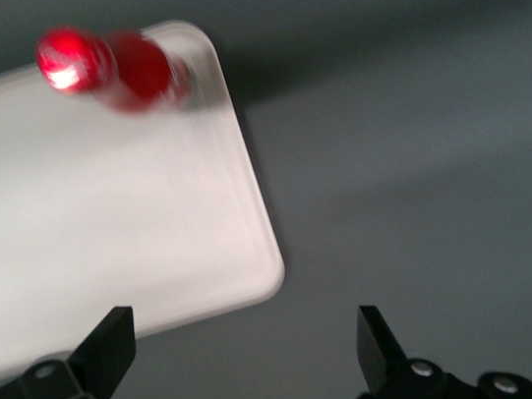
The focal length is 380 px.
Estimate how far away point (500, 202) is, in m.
0.372
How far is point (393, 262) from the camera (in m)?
0.381
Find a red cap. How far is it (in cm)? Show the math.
Location: (76, 60)
Edges: (72, 28), (79, 91)
Size in the image = √((79 - 72)² + (91 - 28)²) = 63 px
Real size ≈ 2.8 cm
Distance = focal length · real size / size in the image = 380 · 2.8 / 63 = 16.9 cm
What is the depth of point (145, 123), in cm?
34.6
